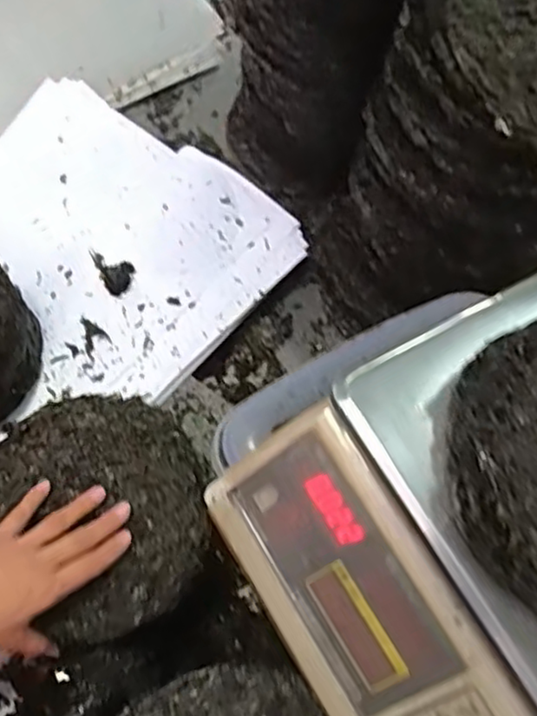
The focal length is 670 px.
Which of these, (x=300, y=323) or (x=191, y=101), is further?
(x=191, y=101)

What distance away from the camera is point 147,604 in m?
0.509

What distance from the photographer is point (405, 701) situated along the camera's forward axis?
1.332 ft

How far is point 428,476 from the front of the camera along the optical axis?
0.421 m

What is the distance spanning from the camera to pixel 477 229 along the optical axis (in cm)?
62.8

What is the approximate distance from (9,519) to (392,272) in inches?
17.90

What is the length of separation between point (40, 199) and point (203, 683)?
57.8cm

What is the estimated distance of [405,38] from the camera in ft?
1.976

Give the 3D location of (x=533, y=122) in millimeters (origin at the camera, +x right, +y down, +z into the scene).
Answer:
(194, -167, 568)

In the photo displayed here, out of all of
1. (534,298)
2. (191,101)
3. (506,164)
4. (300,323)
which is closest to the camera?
(534,298)

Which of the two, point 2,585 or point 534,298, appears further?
point 534,298

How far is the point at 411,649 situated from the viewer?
1.354ft

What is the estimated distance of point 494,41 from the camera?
0.591m

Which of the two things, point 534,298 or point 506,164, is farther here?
point 506,164

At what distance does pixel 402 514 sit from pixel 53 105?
672 mm

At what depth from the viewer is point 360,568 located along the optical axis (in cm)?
43.5

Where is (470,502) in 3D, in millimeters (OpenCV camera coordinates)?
(117, 86, 393)

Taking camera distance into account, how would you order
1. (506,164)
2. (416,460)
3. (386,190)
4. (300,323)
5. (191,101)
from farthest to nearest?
1. (191,101)
2. (300,323)
3. (386,190)
4. (506,164)
5. (416,460)

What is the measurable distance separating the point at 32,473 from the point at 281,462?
0.725 feet

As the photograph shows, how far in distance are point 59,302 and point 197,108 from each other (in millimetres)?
338

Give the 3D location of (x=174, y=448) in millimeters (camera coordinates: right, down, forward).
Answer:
(-82, 80, 573)

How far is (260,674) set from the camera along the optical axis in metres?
0.467

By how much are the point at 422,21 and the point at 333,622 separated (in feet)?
1.580
